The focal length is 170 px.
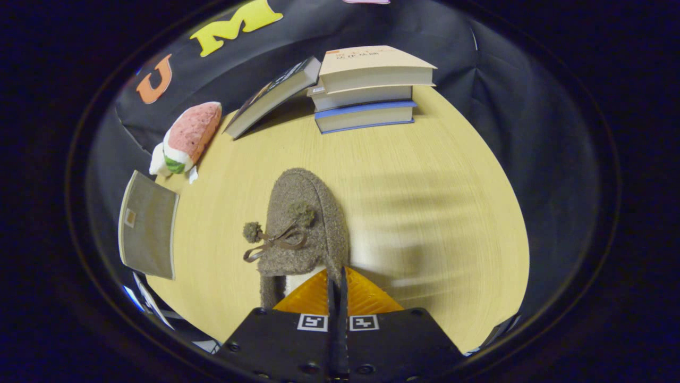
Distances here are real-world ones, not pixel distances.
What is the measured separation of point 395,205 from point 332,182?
0.090 m

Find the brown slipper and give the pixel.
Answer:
(306, 223)

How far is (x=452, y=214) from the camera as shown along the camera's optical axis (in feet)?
0.571

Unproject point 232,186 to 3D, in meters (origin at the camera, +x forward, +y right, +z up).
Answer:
(0.271, -0.211, 0.017)

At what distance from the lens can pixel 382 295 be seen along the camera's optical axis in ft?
0.300

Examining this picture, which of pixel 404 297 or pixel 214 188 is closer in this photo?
pixel 404 297

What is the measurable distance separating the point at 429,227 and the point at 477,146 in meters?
0.193

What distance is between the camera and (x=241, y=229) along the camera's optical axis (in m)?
0.219

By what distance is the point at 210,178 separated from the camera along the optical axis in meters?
0.305

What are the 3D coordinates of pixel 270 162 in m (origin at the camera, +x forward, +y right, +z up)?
(0.276, -0.130, 0.064)

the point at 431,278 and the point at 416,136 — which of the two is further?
the point at 416,136

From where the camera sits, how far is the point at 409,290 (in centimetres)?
14.0

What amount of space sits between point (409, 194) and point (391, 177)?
0.036 metres

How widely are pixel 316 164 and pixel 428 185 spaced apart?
0.163 meters

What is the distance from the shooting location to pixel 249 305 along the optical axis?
0.152m

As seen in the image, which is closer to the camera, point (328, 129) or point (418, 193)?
point (418, 193)

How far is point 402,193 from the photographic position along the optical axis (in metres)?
0.202

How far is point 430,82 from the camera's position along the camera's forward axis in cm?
17.5
